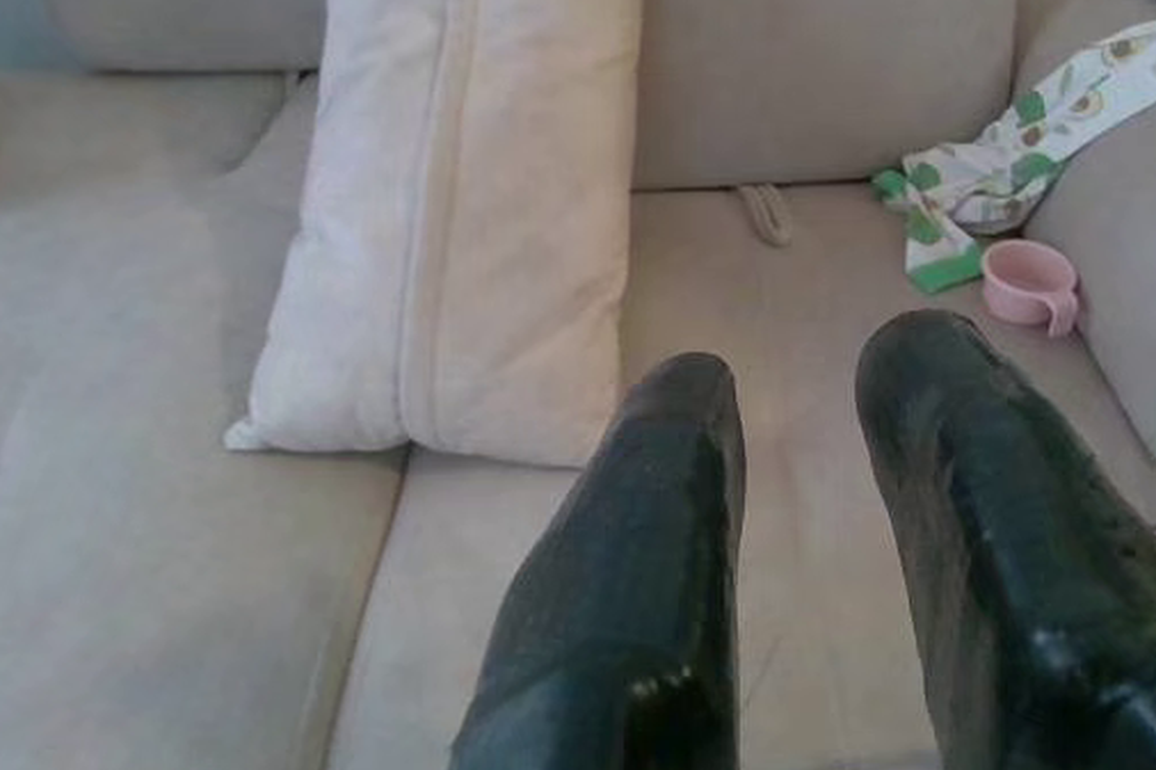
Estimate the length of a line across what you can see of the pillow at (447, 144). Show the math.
Real span ≈ 24.3 cm
Opposite edges: (314, 136), (631, 156)
Span in the image = sqrt((631 - 314)^2 + (156 - 136)^2) = 318 px
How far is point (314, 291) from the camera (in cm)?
65.1
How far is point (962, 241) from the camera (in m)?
0.838
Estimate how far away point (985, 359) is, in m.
0.087
